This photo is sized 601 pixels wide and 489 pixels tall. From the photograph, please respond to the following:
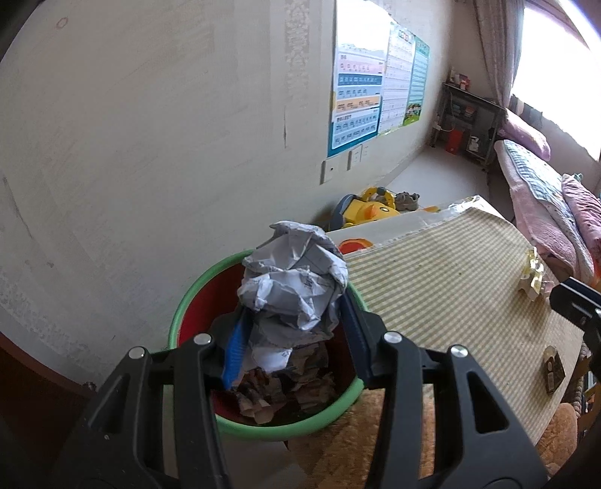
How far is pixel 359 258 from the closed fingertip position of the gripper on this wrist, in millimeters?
238

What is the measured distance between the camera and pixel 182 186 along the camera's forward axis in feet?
1.31

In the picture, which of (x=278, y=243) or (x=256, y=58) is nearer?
(x=278, y=243)

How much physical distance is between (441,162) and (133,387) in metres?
2.33

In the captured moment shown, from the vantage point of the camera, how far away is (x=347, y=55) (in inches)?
20.93

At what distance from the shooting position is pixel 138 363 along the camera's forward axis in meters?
0.06

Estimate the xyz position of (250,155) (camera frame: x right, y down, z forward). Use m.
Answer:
(-0.109, -0.181, 0.494)

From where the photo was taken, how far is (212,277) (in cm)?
29.9

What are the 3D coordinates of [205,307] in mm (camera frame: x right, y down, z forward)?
(-134, 103, 300)

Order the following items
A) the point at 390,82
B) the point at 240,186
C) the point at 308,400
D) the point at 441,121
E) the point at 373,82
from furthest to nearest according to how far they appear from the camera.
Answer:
the point at 441,121 > the point at 390,82 > the point at 373,82 > the point at 240,186 > the point at 308,400

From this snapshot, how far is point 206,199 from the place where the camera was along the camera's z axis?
459 millimetres

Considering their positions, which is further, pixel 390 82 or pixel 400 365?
pixel 390 82

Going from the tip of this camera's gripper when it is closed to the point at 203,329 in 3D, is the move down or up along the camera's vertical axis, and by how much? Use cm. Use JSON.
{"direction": "down", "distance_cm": 10.1}

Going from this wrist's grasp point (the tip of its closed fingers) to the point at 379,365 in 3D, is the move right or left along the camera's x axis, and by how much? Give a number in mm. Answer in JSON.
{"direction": "right", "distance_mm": 28}

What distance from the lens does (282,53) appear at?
0.39m

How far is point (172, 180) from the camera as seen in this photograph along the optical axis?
0.38 m

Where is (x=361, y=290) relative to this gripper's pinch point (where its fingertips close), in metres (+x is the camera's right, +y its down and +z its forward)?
(0.088, 0.042, 0.176)

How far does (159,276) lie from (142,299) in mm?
74

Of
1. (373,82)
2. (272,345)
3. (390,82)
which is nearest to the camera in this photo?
(272,345)

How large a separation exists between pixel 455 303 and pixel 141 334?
687 millimetres

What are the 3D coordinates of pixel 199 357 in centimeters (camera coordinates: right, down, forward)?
(-3.4, 4.1, 6.5)

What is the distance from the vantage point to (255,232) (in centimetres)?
64.1

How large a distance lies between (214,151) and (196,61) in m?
0.19

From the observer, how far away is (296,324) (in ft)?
0.32

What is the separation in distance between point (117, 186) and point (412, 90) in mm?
1468

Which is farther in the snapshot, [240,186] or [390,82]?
[390,82]

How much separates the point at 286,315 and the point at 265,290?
16 mm
